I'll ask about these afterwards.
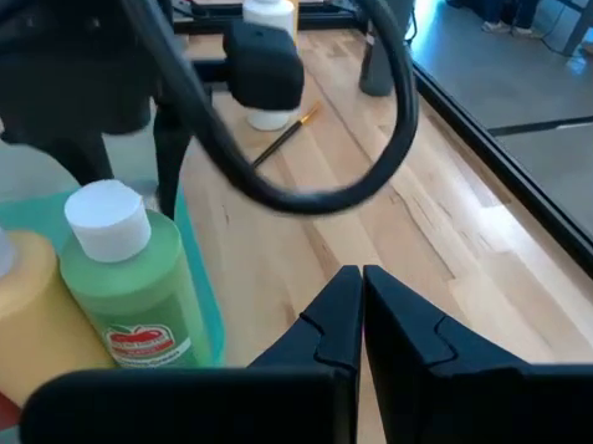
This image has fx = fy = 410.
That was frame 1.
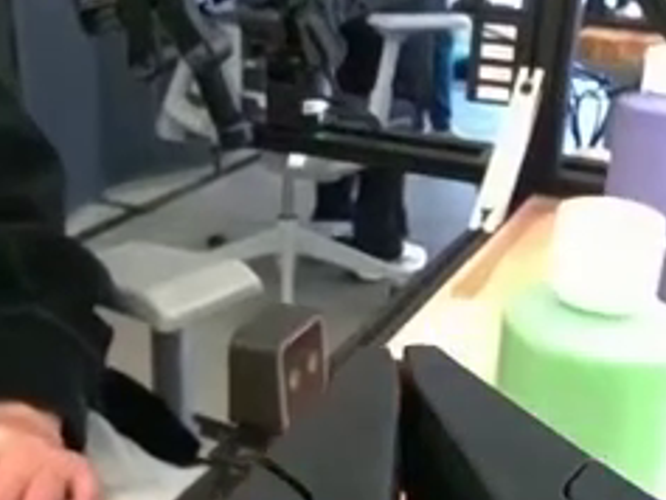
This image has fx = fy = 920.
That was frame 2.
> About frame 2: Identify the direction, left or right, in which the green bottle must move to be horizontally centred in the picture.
left
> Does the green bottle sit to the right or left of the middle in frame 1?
left
